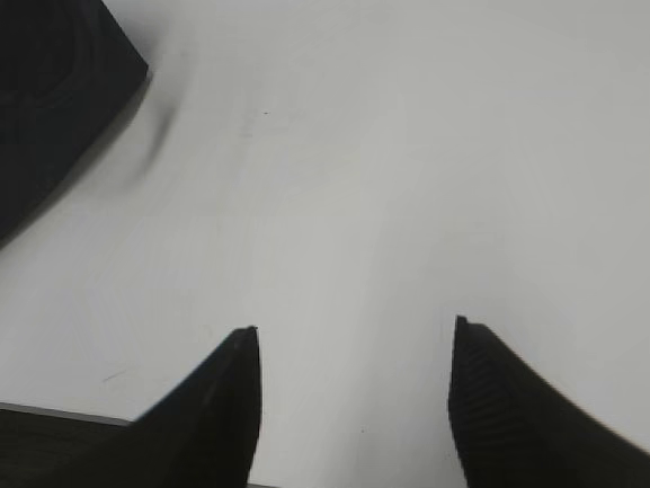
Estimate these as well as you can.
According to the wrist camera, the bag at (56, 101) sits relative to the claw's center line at 0.7 cm up.
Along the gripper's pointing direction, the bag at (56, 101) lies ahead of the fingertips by 29.7 cm.
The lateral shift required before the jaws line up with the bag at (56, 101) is 20.1 cm left.
